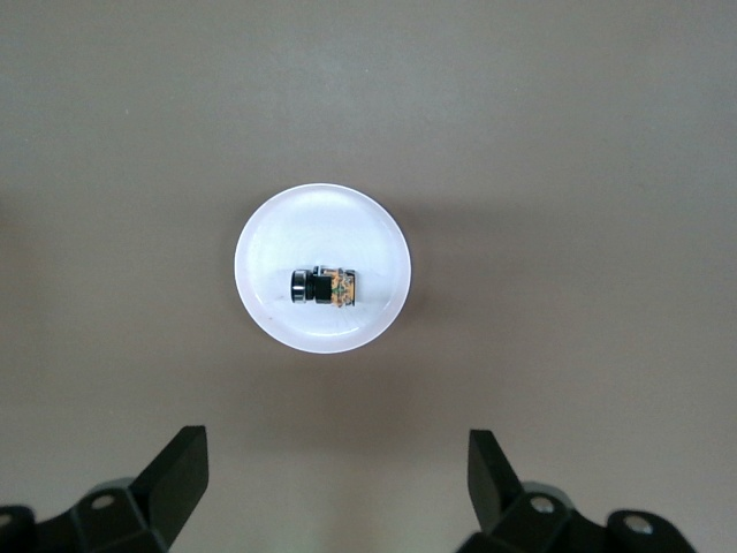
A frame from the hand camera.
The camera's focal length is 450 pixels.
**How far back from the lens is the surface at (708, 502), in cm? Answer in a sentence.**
Relative to the camera, the surface at (708, 502) sits at a depth of 56.4 centimeters.

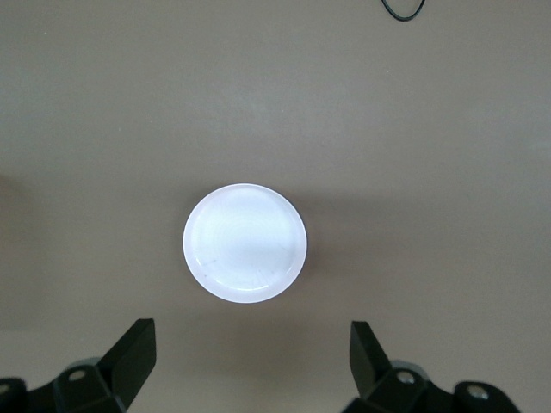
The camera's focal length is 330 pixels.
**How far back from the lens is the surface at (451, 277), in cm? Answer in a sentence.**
Relative to the camera, the surface at (451, 277) sits at a depth of 52.3 centimeters.

